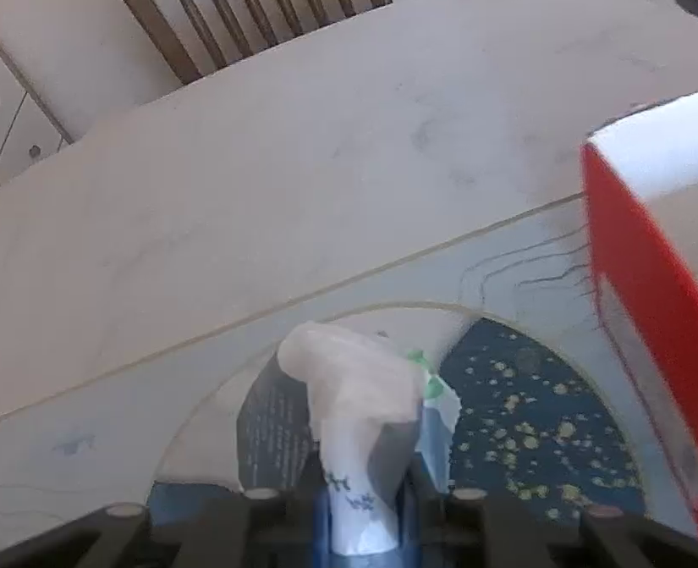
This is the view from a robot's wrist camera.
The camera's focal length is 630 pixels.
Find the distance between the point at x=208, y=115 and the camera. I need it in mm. about 522 mm
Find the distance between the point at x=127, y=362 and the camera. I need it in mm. about 380 mm
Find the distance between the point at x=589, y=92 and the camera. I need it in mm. about 384 mm
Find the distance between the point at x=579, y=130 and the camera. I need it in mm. about 366 mm
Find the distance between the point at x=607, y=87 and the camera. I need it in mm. about 382 mm
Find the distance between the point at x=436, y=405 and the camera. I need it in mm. about 130 mm
